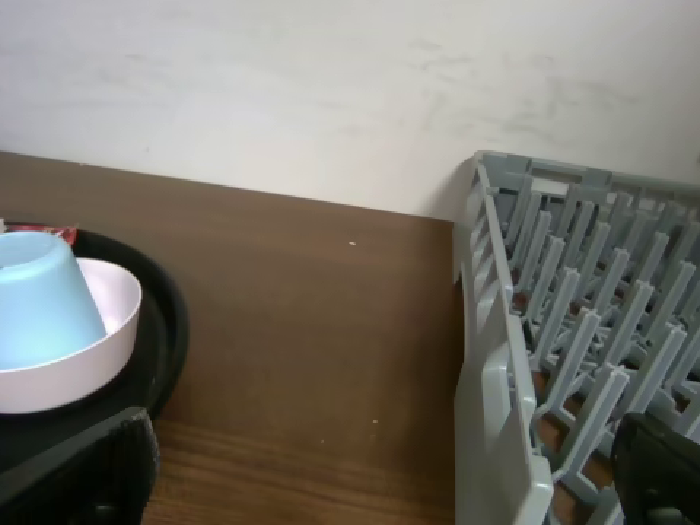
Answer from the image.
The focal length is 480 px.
What is the Euclidean distance from the gripper fingertips to the cup in centimeters? about 26.0 centimeters
What is the Euclidean distance from the gripper fingertips to the white bowl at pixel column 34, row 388 in centimeters? about 26.8 centimeters
